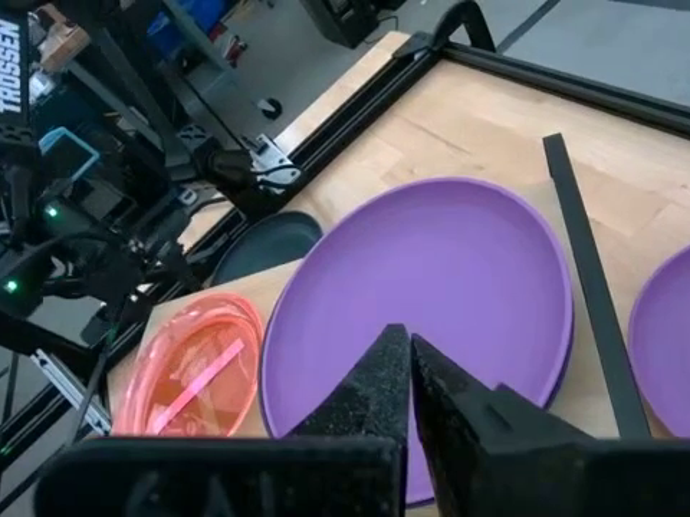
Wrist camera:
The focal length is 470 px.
Q1. Let me know the depth of pixel [193, 256].
A1. 0.709 m

Q2. Does the camera see pixel [453, 437] from a shorter distance than pixel [112, 379]?
A2. yes

Q3. Find the distance between pixel [75, 399] and the camera.
A3. 0.650 m

Q4. Give me the direct distance from pixel [193, 256] to pixel [191, 39].
A4. 2.759 m

